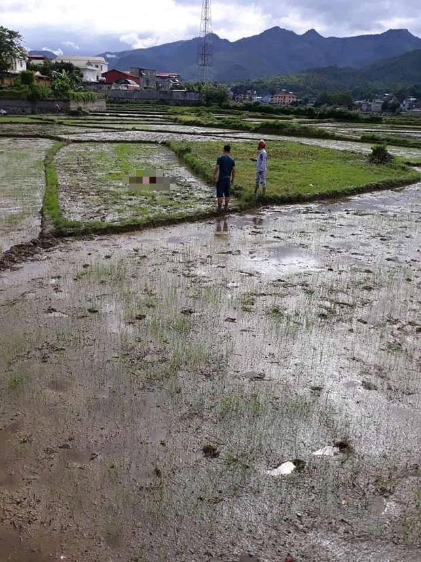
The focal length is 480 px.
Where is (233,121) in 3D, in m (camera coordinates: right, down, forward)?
(1.92, -13.03, 38.97)

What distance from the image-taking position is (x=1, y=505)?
3336 mm

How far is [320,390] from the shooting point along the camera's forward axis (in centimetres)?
473

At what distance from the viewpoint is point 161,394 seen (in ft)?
15.1

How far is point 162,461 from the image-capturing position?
3783 mm

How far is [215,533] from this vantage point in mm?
3168

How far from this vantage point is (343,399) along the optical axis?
181 inches

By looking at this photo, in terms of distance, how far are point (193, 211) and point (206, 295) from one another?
528 cm

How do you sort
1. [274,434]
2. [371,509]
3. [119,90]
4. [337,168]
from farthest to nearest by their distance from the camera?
1. [119,90]
2. [337,168]
3. [274,434]
4. [371,509]

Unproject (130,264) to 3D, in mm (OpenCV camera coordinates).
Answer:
(-1382, -294, 8234)

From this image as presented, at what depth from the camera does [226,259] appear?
8742 mm

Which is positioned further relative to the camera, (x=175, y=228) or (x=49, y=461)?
(x=175, y=228)

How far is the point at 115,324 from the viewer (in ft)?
19.7

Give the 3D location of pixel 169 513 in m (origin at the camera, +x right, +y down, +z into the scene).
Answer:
(-0.29, 1.61, 3.30)

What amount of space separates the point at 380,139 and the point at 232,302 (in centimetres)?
2839

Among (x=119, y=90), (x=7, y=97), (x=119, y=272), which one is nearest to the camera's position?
(x=119, y=272)

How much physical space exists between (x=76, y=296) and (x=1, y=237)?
144 inches

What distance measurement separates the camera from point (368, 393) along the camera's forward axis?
15.5 ft

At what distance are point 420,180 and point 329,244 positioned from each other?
11.3 metres

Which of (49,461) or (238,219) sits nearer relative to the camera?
(49,461)

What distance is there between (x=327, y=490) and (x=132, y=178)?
13225mm

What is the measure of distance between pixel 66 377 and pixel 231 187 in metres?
10.1

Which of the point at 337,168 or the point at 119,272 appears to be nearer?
the point at 119,272
